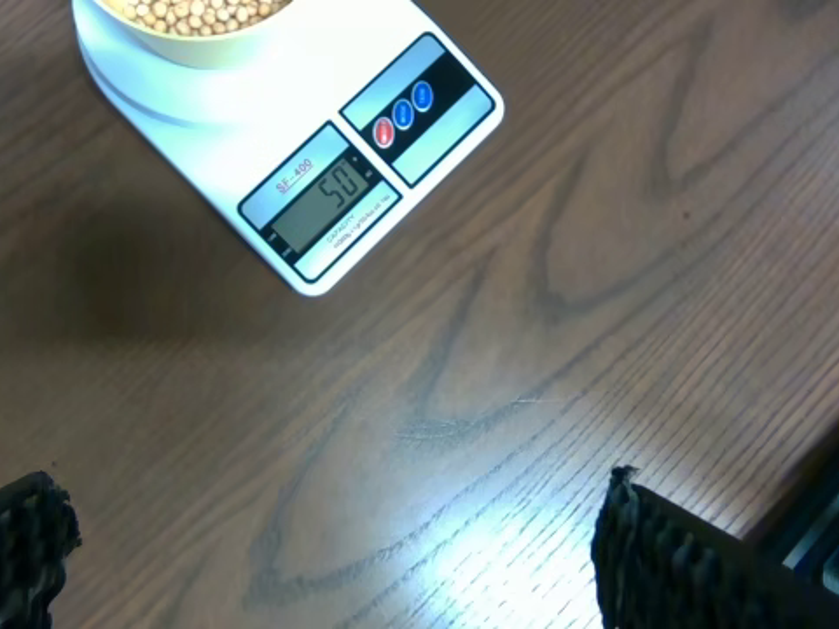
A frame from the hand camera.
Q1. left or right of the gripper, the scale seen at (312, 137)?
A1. Left.

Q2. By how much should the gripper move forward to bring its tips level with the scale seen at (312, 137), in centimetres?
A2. About 23.1cm.

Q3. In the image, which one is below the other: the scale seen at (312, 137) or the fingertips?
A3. The fingertips.

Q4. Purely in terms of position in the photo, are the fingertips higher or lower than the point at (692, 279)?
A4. Lower.

